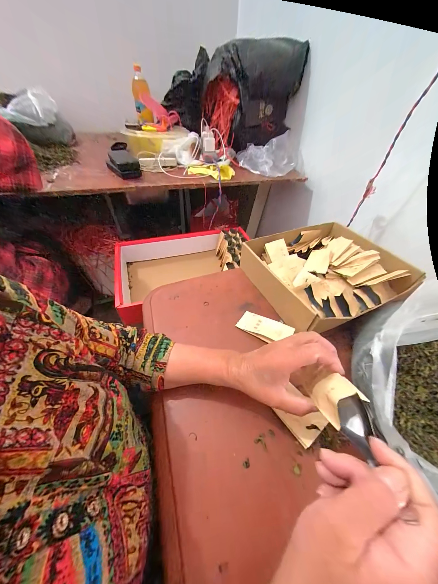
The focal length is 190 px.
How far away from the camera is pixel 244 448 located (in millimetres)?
277

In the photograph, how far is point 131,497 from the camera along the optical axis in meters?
0.21

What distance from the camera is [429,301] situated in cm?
26.3

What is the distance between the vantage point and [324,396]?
0.22m

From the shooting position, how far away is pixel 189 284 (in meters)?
0.51

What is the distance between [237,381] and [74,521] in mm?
189

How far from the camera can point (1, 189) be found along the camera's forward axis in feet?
1.42

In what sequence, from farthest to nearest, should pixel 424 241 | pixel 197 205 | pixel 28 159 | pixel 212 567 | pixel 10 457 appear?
pixel 197 205 → pixel 424 241 → pixel 28 159 → pixel 212 567 → pixel 10 457

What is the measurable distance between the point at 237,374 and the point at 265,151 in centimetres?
83.8

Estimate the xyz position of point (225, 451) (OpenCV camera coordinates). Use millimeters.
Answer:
(9, 228, 276)

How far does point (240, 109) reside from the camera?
29.13 inches

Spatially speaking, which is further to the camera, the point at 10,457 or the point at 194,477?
the point at 194,477

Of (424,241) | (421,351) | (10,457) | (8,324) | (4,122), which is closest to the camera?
(10,457)

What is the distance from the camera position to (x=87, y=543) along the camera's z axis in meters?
0.15

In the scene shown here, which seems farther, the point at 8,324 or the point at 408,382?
the point at 408,382

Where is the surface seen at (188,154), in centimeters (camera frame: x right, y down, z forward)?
(-11.9, -54.2, 76.5)

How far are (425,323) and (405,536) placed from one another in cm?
25.5

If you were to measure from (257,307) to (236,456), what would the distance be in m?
0.27

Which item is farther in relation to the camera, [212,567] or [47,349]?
[212,567]

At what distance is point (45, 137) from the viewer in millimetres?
740

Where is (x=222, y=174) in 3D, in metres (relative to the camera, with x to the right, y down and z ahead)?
(0.014, -0.453, 0.747)

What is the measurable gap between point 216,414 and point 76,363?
0.706ft

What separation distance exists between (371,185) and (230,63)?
598 mm
